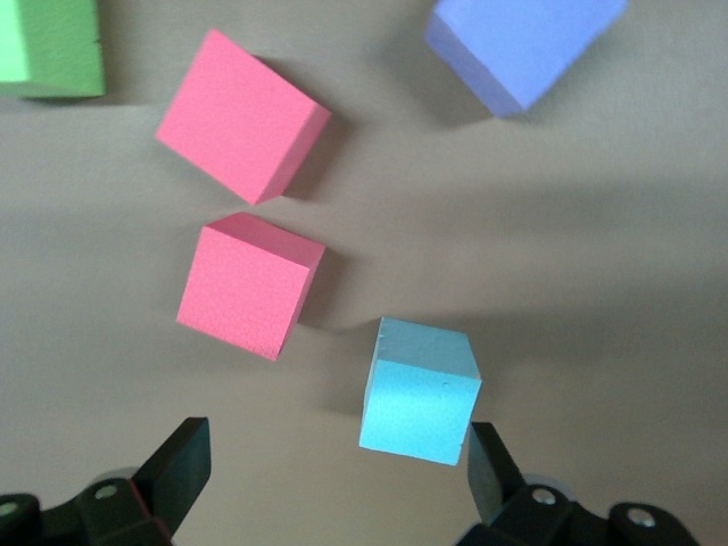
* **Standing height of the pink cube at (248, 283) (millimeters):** 59
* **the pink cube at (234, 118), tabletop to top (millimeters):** 58
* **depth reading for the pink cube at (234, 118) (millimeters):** 215
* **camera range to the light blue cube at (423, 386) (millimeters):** 243
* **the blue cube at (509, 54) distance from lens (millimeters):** 198
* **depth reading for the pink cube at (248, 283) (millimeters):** 237
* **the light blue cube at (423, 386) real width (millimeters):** 60
